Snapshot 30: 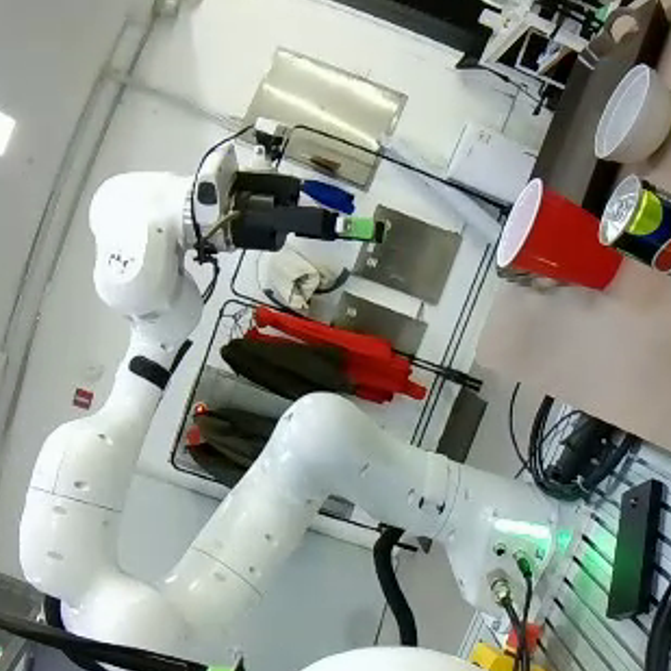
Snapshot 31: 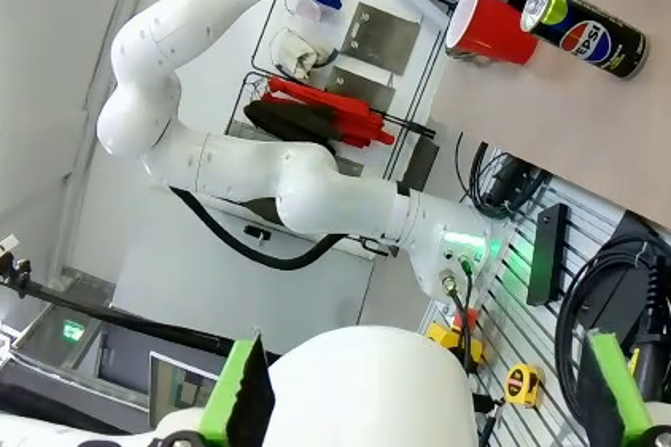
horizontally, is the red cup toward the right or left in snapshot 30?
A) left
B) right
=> B
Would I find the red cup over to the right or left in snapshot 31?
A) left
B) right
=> B
